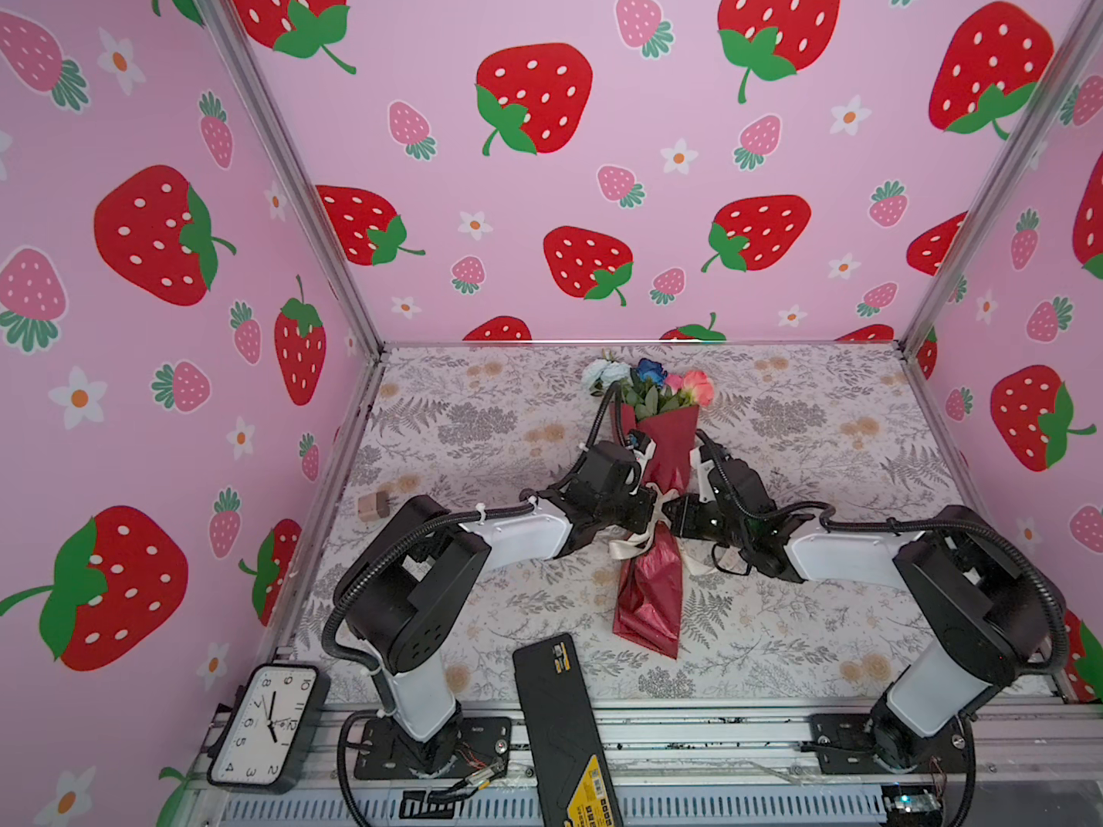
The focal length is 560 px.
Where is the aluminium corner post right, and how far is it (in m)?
(915, 335), 1.242 m
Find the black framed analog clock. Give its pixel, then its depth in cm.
(274, 707), 76.3 cm
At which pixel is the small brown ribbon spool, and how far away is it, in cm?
(380, 501), 98.8 cm
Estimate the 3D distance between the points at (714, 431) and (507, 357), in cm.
47.4
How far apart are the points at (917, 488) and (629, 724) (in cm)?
64.3
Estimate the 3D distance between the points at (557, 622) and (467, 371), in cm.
57.1
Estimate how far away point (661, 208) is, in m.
1.035
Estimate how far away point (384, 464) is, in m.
1.046
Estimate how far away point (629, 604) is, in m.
0.846
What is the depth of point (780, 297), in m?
1.193
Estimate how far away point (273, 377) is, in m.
0.938
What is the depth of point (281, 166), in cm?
92.3
